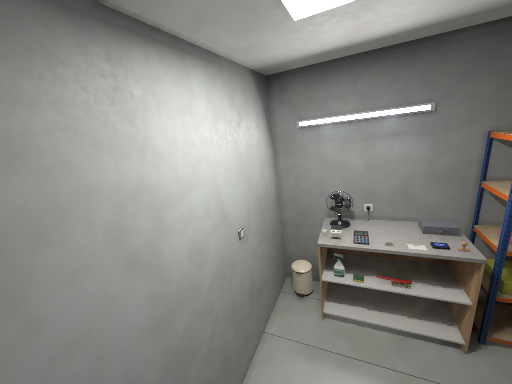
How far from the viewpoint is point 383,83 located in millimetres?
1957

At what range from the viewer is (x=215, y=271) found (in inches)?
58.54

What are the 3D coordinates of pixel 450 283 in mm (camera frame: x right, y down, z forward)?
(1750, 823, 1936)

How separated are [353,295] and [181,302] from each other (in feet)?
6.777

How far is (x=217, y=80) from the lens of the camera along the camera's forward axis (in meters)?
1.507

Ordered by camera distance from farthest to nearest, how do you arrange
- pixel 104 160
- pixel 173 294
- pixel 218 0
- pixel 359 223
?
1. pixel 359 223
2. pixel 173 294
3. pixel 218 0
4. pixel 104 160

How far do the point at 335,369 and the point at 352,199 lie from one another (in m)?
1.522

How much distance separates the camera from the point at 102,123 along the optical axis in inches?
32.26

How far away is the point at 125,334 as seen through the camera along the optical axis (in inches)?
35.53

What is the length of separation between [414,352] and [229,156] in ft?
7.714

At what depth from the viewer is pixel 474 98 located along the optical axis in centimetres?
175.4

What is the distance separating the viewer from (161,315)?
1.071 m

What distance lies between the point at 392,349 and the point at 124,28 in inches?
116.69

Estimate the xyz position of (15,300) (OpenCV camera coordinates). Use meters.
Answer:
(-0.681, 0.307, 0.609)

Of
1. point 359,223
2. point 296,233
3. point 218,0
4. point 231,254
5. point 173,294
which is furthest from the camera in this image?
point 296,233

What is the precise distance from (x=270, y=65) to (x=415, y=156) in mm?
1604

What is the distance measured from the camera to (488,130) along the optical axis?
1.781m

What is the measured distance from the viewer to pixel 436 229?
1.924 metres

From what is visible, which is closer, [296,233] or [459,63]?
[459,63]

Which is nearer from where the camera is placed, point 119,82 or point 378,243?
point 119,82

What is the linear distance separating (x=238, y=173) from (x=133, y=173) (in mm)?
934

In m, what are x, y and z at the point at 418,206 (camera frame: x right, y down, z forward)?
(1.626, 0.145, 2.154)
